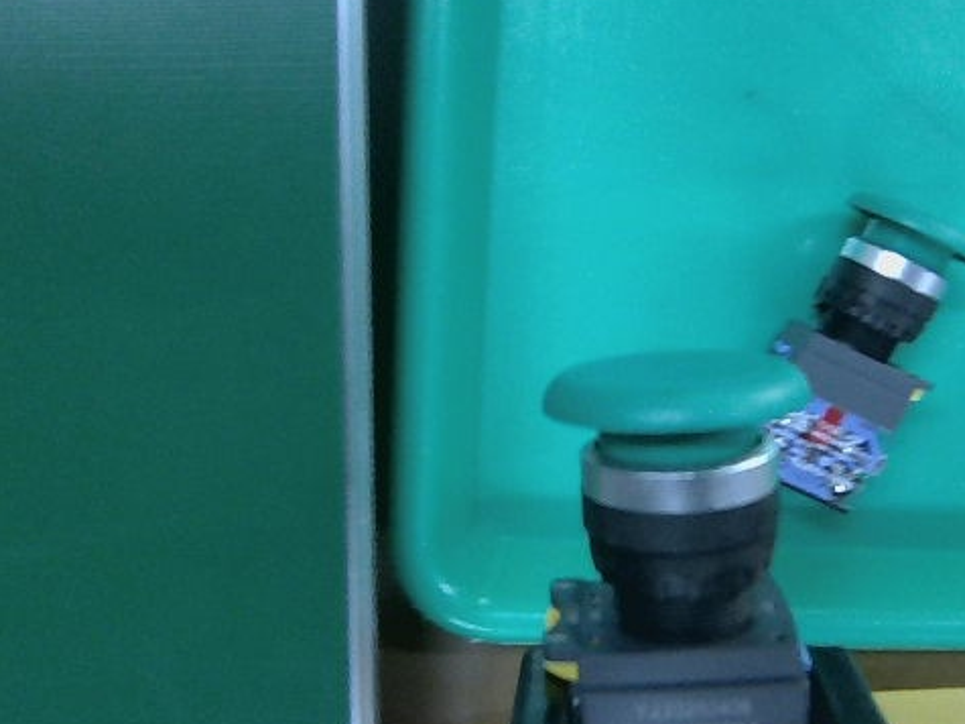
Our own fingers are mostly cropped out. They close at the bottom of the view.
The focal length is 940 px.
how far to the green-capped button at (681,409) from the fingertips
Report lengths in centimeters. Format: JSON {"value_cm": 5.7}
